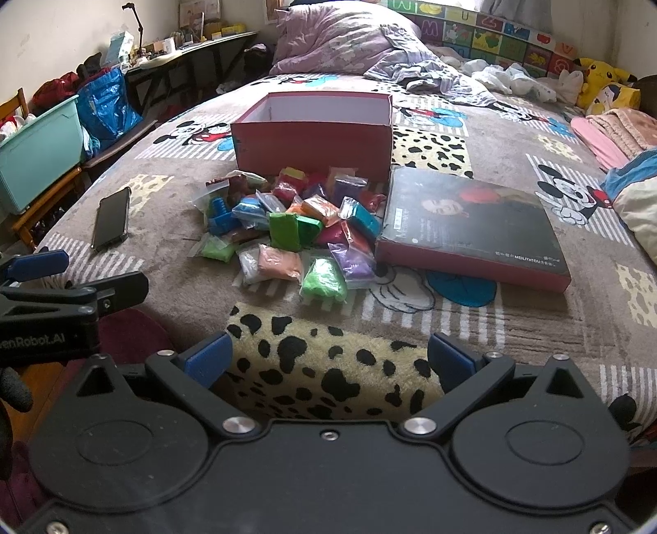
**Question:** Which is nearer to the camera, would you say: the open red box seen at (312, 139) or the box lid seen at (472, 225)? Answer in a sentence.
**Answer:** Of the box lid seen at (472, 225) and the open red box seen at (312, 139), the one nearer the lens is the box lid.

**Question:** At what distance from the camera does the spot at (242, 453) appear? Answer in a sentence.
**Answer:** From where the picture was taken, the spot at (242, 453) is about 1.9 inches away.

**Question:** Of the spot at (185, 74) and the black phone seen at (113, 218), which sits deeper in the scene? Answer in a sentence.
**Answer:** Of the two, the spot at (185, 74) and the black phone seen at (113, 218), the farther is the spot at (185, 74).

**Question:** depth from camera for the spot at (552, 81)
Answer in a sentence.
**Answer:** Measured from the camera, the spot at (552, 81) is 46.1 inches away.

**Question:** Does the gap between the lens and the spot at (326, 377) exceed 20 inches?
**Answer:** No.

